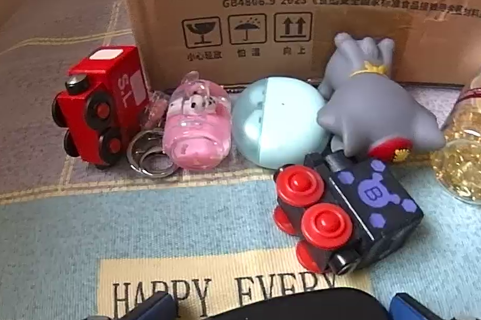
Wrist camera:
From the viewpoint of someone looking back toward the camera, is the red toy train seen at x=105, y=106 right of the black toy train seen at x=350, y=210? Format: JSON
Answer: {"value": "yes"}
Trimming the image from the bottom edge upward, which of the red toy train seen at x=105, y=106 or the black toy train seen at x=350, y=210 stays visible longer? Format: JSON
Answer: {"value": "the red toy train"}
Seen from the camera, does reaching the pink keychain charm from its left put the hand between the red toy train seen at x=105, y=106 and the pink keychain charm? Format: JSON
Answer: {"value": "yes"}
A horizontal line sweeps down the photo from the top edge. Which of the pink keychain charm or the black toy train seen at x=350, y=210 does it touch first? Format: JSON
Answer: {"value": "the pink keychain charm"}
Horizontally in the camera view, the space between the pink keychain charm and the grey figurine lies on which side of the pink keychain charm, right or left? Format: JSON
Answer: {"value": "right"}
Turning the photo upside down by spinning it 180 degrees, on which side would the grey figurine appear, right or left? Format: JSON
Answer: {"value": "left"}
